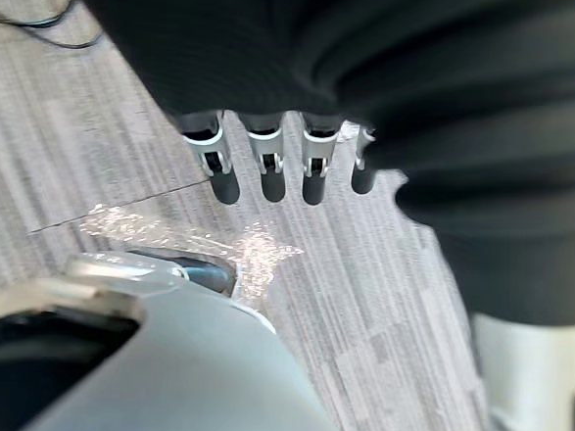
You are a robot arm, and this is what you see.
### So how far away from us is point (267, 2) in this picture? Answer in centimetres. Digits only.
6.2

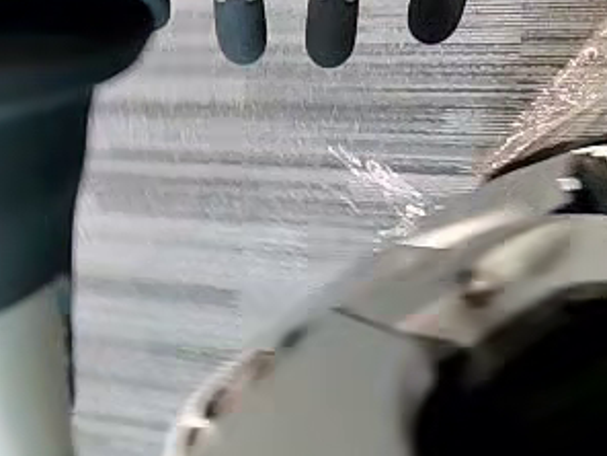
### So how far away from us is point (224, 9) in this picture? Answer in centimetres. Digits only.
15.7

